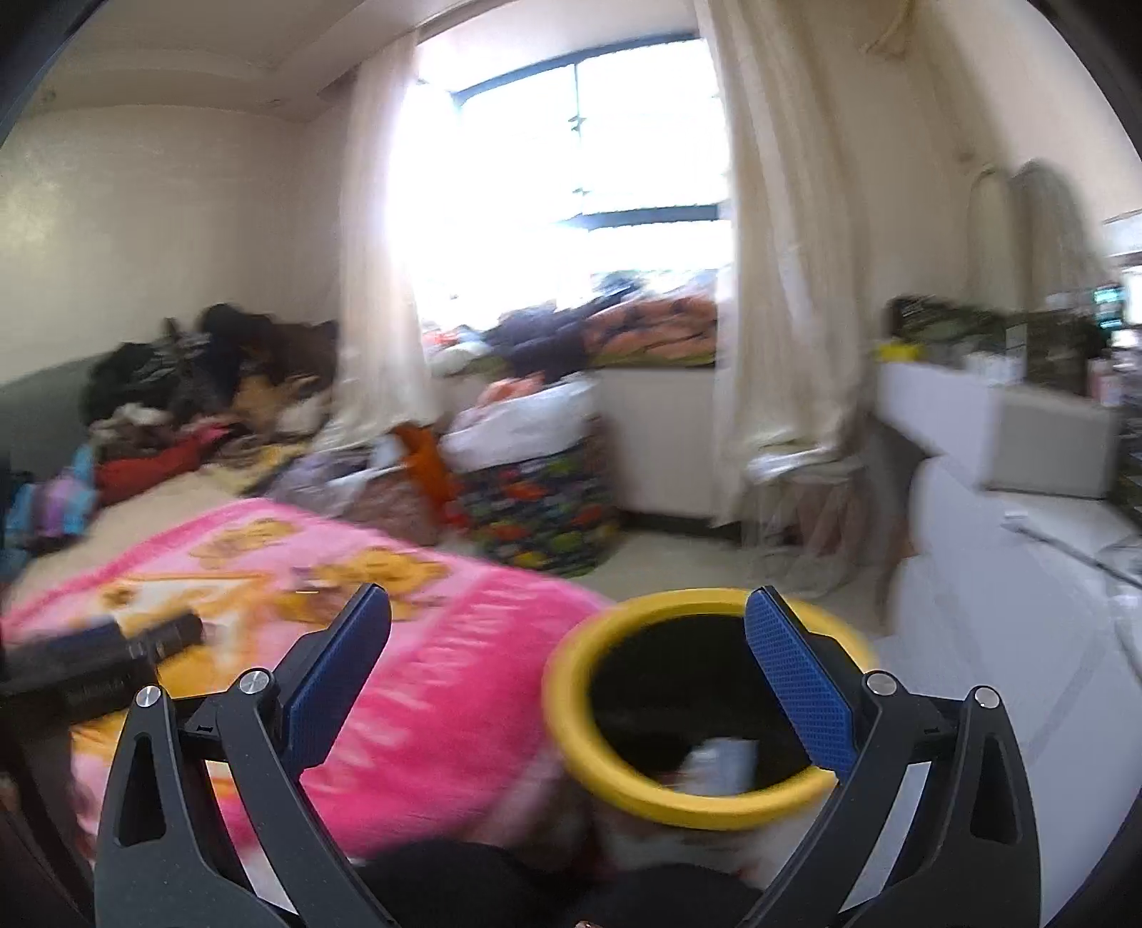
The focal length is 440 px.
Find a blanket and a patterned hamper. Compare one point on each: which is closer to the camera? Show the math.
Blanket: at (442, 732), depth ≈ 29.7 cm
Patterned hamper: at (541, 513), depth ≈ 135.1 cm
Compare the depths: 29.7 < 135.1
Answer: blanket
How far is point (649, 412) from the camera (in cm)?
157.1
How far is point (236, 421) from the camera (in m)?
1.421
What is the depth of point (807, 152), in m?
0.897
